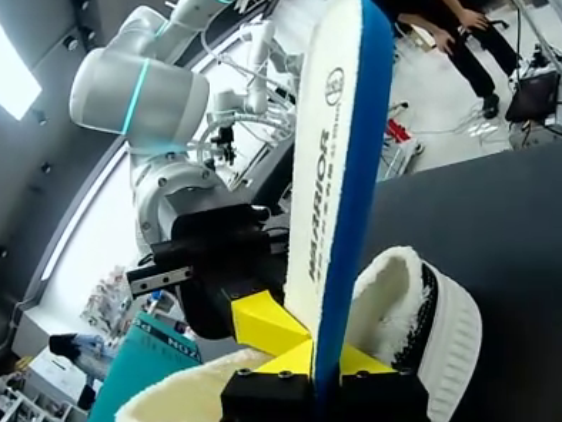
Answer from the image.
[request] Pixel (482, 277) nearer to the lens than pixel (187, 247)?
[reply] Yes
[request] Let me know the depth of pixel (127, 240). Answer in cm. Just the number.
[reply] 421.2
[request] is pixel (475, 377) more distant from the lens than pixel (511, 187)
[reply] No
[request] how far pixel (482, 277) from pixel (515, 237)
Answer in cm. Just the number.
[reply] 3.1
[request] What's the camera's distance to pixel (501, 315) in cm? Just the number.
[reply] 11.5
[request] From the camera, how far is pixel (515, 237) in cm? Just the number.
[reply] 13.3
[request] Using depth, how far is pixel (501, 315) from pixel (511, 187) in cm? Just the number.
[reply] 9.2
